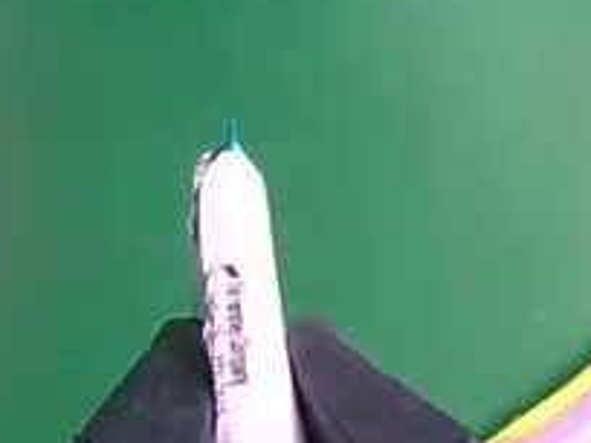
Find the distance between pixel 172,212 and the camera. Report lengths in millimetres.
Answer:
268 millimetres
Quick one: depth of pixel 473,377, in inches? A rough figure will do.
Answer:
12 inches
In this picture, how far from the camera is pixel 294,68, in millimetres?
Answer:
291 millimetres
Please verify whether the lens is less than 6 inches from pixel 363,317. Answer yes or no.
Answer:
No
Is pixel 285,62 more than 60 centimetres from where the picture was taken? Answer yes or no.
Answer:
No
